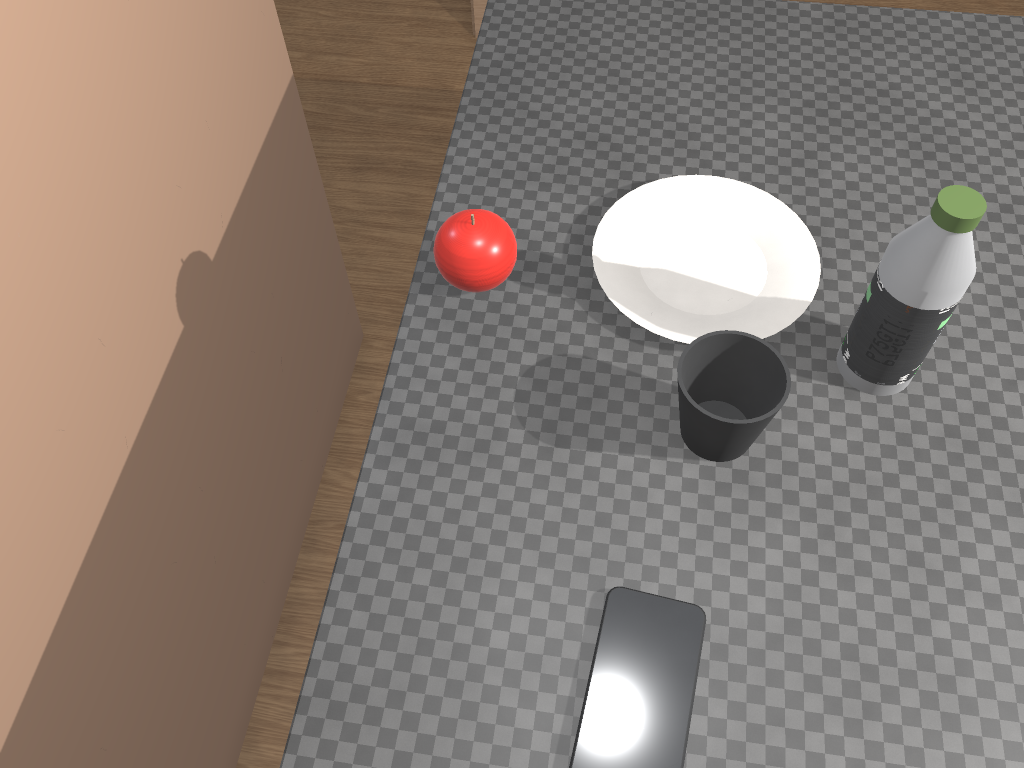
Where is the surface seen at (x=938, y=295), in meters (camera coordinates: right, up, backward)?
(0.287, 0.059, -0.616)

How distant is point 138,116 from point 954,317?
0.740 m

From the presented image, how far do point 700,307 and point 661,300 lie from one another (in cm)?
3.3

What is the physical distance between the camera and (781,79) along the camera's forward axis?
3.054 ft

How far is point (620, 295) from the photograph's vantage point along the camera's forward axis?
763 mm

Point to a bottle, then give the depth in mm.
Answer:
(912, 295), 623 mm

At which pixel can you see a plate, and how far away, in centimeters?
(705,258), 79.7 centimeters

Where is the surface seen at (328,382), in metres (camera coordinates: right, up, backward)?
(-0.301, 0.002, -1.506)

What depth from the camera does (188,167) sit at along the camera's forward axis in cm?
94.8

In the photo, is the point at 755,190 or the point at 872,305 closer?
the point at 872,305

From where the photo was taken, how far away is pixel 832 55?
950mm

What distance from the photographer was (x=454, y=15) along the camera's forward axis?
221.1 centimetres

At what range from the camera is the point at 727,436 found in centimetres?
64.4

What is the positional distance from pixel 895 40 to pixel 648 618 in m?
0.694

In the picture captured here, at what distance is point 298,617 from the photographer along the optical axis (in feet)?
4.579

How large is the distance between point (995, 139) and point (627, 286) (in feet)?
1.337

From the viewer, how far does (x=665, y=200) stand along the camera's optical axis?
0.826 m

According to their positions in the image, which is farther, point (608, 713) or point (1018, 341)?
point (1018, 341)

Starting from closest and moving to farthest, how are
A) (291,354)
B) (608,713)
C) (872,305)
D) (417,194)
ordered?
(608,713) → (872,305) → (291,354) → (417,194)
